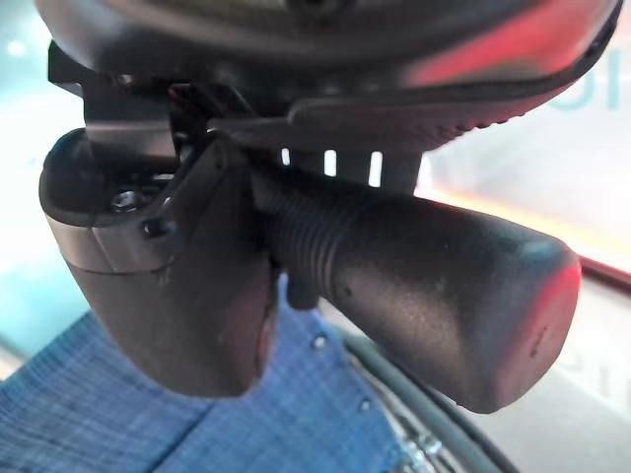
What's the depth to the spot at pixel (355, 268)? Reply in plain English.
The depth is 6.4 cm.
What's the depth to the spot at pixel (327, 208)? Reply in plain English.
The depth is 7.2 cm.
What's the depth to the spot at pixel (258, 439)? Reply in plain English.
The depth is 20.3 cm.
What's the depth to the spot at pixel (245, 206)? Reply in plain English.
The depth is 7.2 cm.
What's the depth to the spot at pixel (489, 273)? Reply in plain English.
The depth is 5.1 cm.
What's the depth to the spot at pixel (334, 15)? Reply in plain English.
The depth is 4.1 cm.
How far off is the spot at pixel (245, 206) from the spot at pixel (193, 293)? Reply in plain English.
Roughly 2.3 cm in a straight line.
